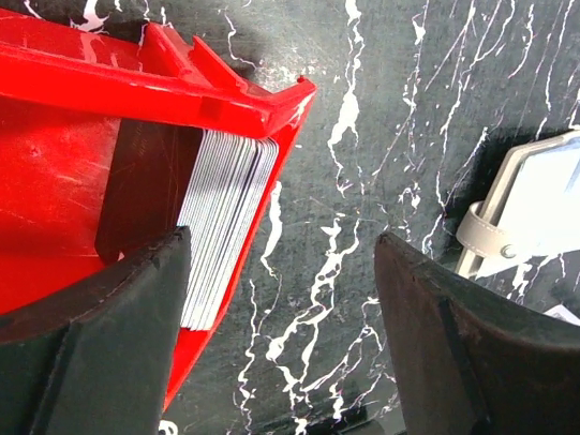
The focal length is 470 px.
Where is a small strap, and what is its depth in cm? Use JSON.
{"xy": [484, 237], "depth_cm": 27.9}
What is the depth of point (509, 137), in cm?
28.8
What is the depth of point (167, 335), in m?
0.122
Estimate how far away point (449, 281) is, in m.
0.099
